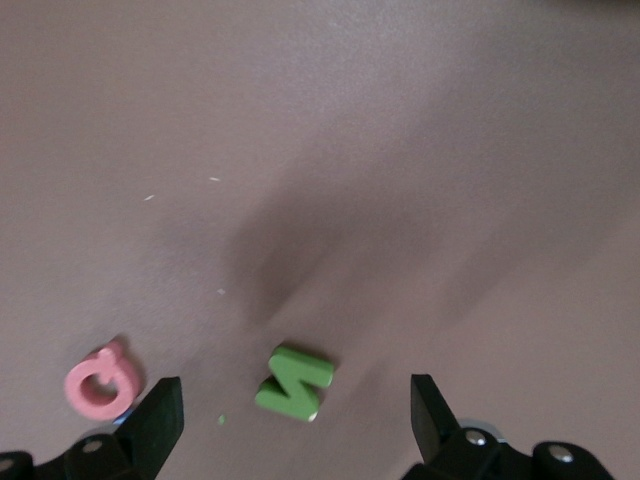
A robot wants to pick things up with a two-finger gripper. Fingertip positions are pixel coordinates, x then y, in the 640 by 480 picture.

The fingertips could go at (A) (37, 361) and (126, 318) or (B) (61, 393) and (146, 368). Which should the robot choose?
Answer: B

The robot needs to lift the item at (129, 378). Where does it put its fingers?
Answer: [[61, 348], [148, 417]]

